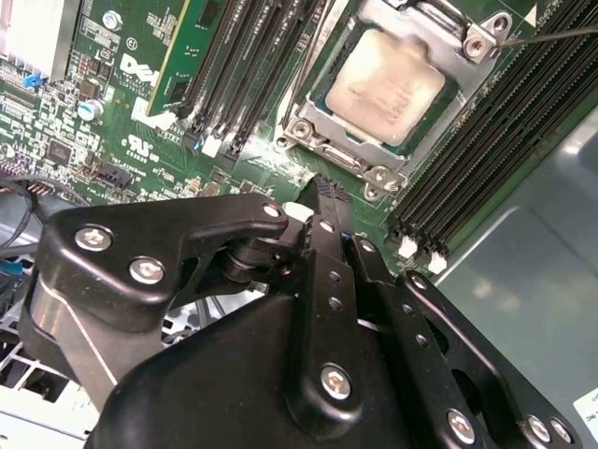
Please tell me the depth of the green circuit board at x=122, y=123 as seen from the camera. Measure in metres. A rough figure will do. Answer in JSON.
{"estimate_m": 0.19}
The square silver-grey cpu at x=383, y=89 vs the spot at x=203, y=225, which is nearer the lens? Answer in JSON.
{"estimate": "spot at x=203, y=225"}
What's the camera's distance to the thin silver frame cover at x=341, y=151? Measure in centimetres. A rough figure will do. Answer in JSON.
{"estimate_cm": 18}
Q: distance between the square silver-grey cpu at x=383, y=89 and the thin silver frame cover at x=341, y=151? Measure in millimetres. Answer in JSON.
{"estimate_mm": 35}
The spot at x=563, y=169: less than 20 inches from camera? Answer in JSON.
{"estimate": true}
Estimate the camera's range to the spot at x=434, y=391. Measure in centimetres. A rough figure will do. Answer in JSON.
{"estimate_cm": 7}
